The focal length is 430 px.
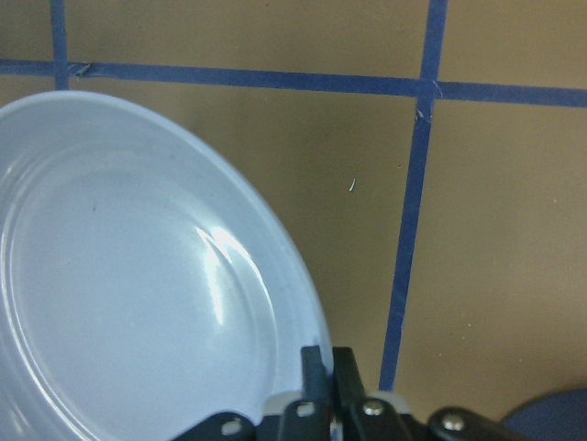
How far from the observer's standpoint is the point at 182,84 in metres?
0.272

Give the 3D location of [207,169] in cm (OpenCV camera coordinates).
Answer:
(-3.4, -2.0, 16.5)

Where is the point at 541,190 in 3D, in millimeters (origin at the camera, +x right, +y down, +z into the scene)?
(143, -17, 248)

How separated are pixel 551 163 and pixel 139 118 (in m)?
0.222

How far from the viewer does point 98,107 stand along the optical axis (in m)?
0.161

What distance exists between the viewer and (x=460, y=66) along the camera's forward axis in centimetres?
24.2

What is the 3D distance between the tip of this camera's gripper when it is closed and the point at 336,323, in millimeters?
129

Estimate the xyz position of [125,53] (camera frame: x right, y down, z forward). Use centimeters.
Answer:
(-11.0, -10.7, 27.4)

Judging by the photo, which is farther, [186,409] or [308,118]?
[308,118]

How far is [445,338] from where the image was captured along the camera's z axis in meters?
0.276

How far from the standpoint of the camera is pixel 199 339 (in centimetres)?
18.4

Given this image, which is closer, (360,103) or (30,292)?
(30,292)

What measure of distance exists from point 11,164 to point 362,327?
21.7 cm

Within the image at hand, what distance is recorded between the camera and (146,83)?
0.276m

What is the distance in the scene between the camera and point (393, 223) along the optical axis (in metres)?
0.267

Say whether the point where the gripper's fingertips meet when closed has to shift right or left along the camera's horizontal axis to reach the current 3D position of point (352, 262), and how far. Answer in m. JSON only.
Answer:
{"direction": "right", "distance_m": 0.025}

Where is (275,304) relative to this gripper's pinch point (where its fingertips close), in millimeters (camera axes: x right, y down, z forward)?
(-20, -23, 15)

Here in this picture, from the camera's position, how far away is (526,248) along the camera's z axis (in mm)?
256

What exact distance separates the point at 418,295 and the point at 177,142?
0.603 feet

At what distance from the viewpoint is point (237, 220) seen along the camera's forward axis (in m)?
0.170

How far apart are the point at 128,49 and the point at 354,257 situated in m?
0.197

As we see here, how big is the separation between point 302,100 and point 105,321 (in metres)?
0.164

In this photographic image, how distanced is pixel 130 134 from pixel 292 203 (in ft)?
0.427

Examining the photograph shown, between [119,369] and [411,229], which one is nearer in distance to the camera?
[119,369]

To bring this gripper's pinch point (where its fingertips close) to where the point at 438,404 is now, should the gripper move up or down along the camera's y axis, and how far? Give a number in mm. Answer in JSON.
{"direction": "down", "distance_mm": 66}
